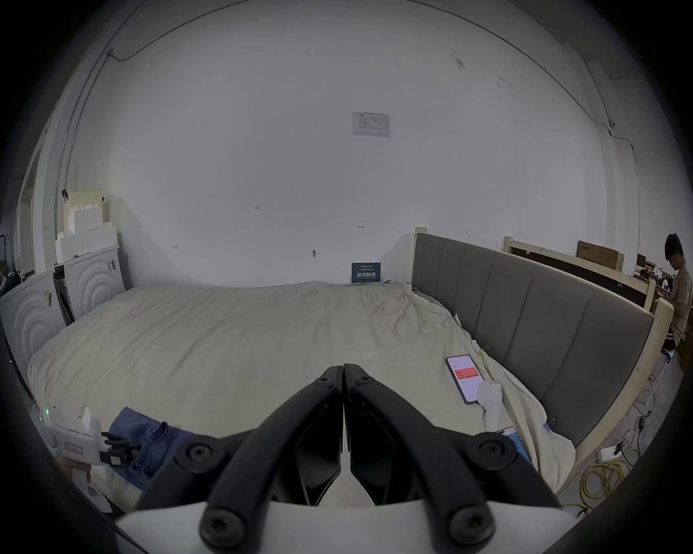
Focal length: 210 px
1. Hey, which is nearer the camera, pixel (x=192, y=423) or pixel (x=410, y=141)?
pixel (x=192, y=423)
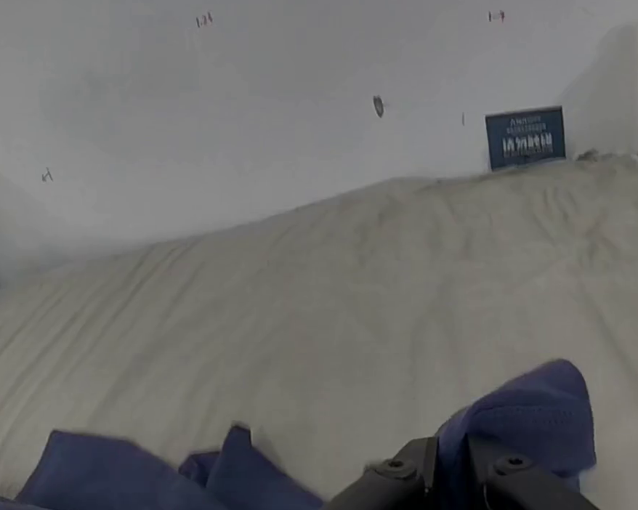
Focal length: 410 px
2. Hey, which is nearer the camera, pixel (x=246, y=506) or pixel (x=346, y=421)?
pixel (x=246, y=506)
